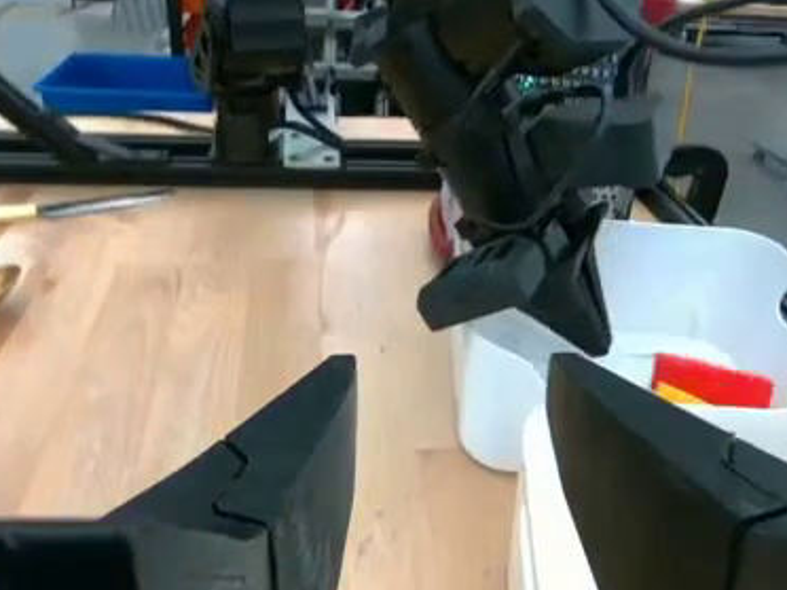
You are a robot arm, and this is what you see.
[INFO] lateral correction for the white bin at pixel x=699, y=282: right
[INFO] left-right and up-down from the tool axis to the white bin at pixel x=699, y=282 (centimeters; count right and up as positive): (20, -11)
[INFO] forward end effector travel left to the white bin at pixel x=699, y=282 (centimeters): 32
